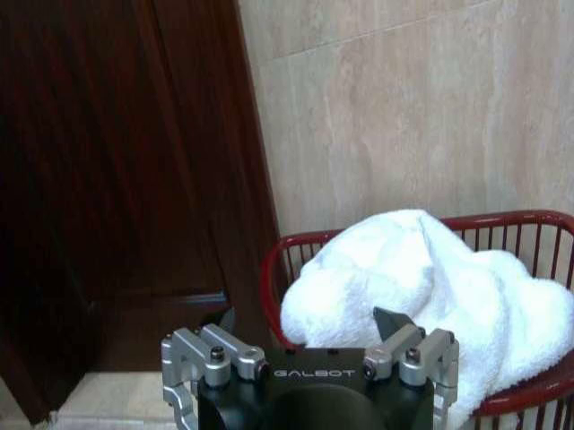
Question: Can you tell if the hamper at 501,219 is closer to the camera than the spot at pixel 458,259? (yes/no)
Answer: no

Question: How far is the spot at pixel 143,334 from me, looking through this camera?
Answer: 80.7 cm

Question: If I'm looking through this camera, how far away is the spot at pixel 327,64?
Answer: 40.8 cm

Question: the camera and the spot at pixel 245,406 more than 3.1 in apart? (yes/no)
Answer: yes

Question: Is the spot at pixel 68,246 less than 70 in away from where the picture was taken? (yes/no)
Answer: yes

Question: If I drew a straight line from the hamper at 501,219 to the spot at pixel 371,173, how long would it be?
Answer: 17.8 cm

